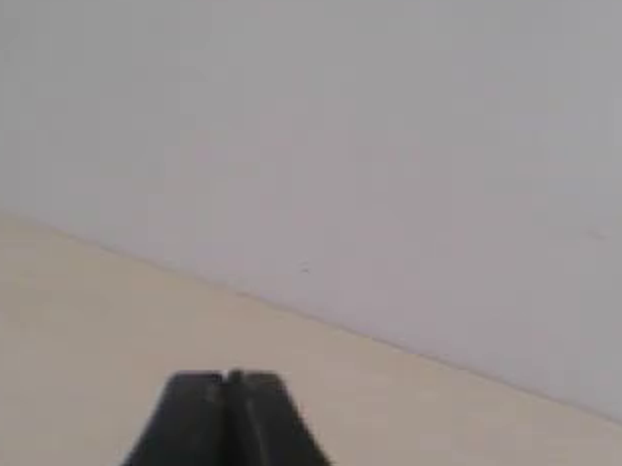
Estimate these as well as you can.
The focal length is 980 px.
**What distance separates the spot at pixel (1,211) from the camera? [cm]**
68.7 centimetres

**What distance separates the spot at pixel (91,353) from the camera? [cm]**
56.7 centimetres

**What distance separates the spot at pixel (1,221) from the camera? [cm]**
68.8 centimetres

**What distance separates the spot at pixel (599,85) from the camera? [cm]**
60.1 centimetres

